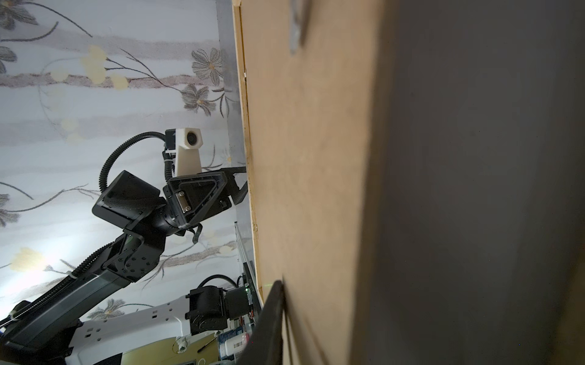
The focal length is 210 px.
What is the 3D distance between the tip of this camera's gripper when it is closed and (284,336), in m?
0.020

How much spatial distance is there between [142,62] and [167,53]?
0.071m

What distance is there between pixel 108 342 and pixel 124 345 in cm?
2.6

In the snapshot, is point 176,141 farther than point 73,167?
No

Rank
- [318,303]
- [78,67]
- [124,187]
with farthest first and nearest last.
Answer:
[78,67] > [124,187] > [318,303]

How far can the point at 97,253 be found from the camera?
0.353 metres

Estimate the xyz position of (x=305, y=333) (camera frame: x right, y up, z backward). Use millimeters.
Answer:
(2, -56, -77)

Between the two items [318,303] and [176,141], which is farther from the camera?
[176,141]

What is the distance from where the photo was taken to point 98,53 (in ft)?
1.786

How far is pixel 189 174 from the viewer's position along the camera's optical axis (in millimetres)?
322

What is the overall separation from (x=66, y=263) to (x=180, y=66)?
0.662 metres

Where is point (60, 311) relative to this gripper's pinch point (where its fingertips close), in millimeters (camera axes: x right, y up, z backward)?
(-379, -153, -234)

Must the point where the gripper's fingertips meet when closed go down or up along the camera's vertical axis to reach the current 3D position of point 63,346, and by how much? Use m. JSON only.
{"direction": "down", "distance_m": 0.235}

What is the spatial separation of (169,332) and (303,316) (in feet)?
1.686

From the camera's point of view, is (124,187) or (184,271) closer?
(124,187)

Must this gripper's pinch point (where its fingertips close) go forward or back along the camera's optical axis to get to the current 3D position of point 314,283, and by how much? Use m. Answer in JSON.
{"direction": "back", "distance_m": 0.025}

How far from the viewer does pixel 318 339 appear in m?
0.066

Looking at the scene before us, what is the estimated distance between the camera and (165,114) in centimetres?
63.9

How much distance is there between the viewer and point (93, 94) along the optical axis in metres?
0.561

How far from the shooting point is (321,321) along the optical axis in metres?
0.067

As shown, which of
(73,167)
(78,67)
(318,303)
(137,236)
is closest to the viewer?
(318,303)

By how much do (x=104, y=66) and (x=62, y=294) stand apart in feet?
1.729

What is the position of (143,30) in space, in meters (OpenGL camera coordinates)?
(-0.432, 0.372, -0.568)

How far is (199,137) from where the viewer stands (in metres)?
0.345

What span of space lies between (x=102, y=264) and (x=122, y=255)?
4.4 cm

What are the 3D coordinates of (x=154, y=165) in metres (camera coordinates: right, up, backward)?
(-0.465, 0.027, -0.659)

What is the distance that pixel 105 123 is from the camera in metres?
0.586
